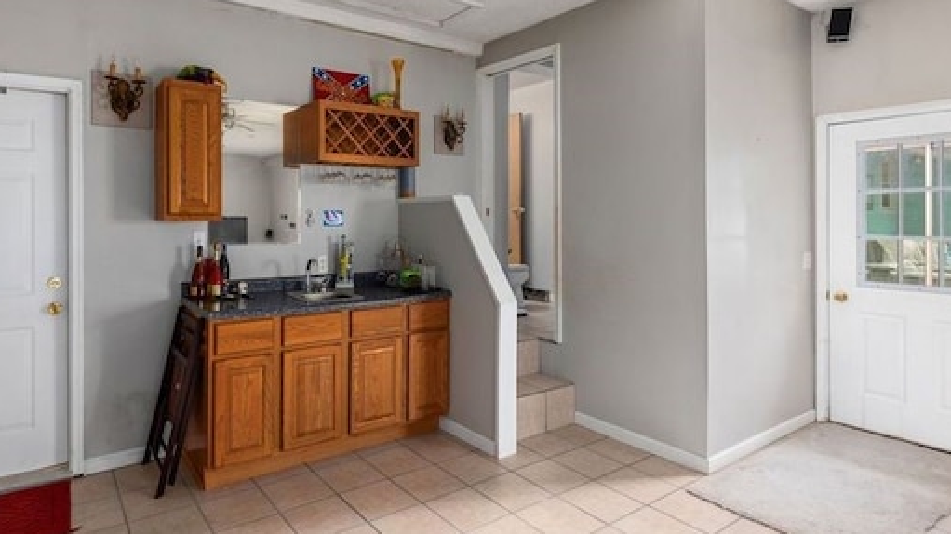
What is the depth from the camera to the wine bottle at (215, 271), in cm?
322.7
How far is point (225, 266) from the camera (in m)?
3.399
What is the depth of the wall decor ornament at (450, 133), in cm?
439.8
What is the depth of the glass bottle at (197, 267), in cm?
324.0
